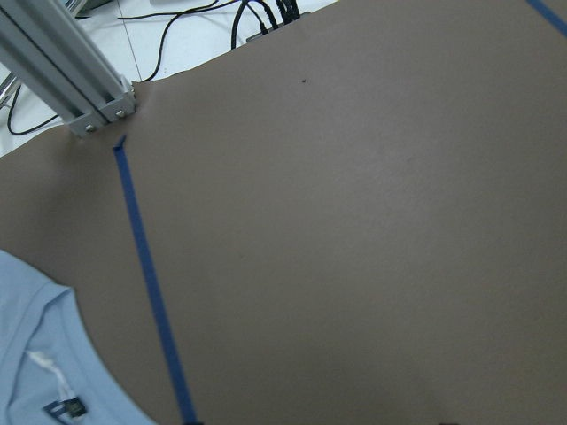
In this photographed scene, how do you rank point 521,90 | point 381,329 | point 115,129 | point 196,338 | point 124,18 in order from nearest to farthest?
point 381,329, point 196,338, point 521,90, point 115,129, point 124,18

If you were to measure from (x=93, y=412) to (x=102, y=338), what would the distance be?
2.00 inches

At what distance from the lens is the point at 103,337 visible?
31.2 centimetres

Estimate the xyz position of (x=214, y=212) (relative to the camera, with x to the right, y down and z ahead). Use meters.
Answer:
(-0.058, 0.001, 0.339)

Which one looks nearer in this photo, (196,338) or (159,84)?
(196,338)

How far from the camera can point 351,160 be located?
33.3 centimetres

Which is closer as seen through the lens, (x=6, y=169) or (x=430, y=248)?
(x=430, y=248)

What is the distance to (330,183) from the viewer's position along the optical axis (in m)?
0.327

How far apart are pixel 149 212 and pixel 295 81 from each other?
17.9cm

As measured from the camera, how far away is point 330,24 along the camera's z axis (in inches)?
15.88

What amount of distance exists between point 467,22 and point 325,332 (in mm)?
302

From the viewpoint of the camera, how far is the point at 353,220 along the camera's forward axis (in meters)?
0.310

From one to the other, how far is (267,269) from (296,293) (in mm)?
29

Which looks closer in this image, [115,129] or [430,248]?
[430,248]

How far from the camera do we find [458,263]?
281 mm

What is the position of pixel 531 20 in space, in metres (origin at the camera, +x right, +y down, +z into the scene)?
(0.215, -0.166, 0.356)

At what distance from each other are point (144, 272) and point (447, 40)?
32.9 centimetres

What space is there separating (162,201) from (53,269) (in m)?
0.108

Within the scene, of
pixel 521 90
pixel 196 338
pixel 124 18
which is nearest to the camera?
pixel 196 338

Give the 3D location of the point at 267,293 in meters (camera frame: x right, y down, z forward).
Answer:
(-0.013, 0.060, 0.300)

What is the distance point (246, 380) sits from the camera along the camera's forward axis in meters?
0.277

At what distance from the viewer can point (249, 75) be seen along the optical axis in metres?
0.396

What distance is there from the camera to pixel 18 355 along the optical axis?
320 mm
